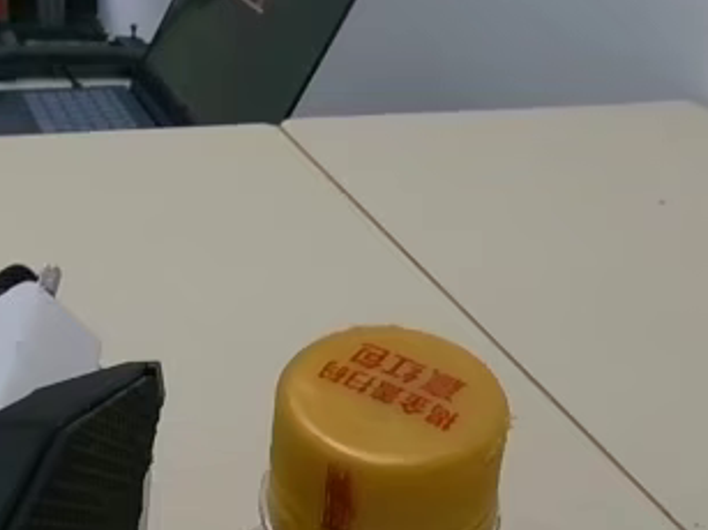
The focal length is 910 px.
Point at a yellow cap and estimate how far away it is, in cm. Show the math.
Pixel: (386, 422)
Edge pixels: (273, 441), (499, 473)
Size in the image = √((499 − 273)² + (473 − 441)²) = 228 px
Real size ≈ 2.6 cm
Depth = focal length × real size / size in the image = 910 × 2.6 / 228 = 10.4 cm
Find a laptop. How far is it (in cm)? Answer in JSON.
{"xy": [254, 21], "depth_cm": 91.1}
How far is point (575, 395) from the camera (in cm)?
41.0
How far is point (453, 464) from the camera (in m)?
0.097
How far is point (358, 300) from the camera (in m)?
0.453
